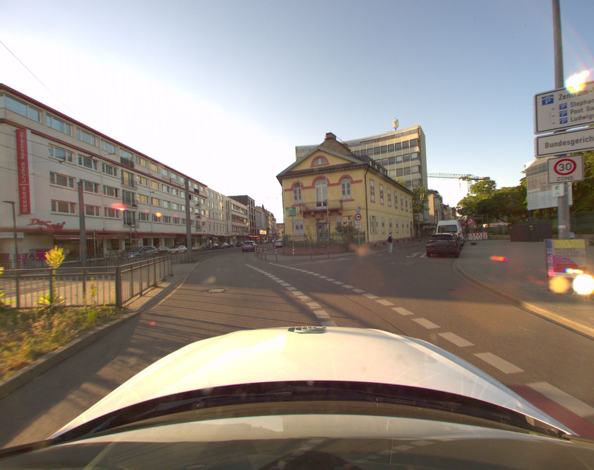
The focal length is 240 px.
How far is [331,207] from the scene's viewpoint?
26.4 m

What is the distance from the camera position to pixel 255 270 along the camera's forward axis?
11.3 m

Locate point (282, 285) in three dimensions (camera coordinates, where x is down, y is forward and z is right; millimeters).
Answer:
(1593, 7500, -447)

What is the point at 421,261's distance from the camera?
38.9 feet

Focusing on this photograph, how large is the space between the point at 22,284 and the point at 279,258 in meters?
13.2

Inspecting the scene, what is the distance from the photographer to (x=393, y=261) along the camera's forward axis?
12503 mm

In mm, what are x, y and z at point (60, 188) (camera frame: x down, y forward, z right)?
(-4856, 25772, -24853)

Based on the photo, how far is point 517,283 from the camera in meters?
6.14

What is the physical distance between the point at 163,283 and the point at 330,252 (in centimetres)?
1398

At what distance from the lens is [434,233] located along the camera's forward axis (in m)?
14.6

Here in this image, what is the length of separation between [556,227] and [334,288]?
30.9 m

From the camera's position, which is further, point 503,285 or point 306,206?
point 306,206

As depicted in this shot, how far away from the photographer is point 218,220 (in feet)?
225

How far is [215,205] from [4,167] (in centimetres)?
4514

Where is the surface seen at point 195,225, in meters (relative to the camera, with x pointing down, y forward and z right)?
(-2.17, 55.21, -23.29)

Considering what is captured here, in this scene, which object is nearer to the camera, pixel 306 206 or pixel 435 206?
pixel 306 206

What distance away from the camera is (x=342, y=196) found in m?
25.9

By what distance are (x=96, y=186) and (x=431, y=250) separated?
3754cm

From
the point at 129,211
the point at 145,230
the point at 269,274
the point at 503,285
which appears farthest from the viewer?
the point at 145,230

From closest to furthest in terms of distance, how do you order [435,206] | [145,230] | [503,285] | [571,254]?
[503,285] < [571,254] < [145,230] < [435,206]

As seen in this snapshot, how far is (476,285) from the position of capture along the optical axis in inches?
255

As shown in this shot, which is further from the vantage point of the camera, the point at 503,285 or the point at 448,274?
the point at 448,274

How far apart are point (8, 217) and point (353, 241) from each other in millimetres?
30767
